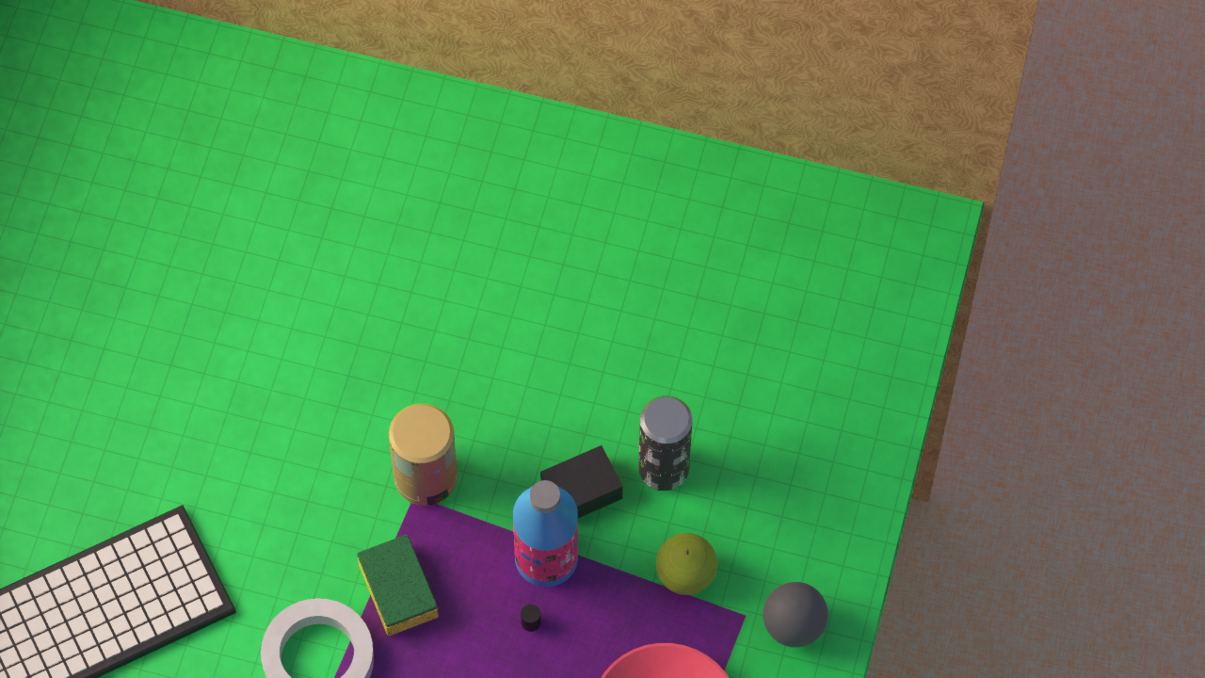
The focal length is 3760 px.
**I'd like the distance from the camera to the surface at (700, 446). (in m)**
3.94

**does the cap seen at (530, 618) exceed 8 m in distance from the camera**
No

**Tell me the distance from the viewpoint to the surface at (545, 585). (in m)**
3.87

**distance camera the bottle seen at (545, 534)
(in m)**
3.76

**What's the z-distance of the can seen at (665, 443) from the camera in m?**
3.80

**Report the depth value at the surface at (924, 503). (in m)**
4.83

**what is distance between the surface at (700, 446) and the surface at (545, 585)
(in m)**
0.23

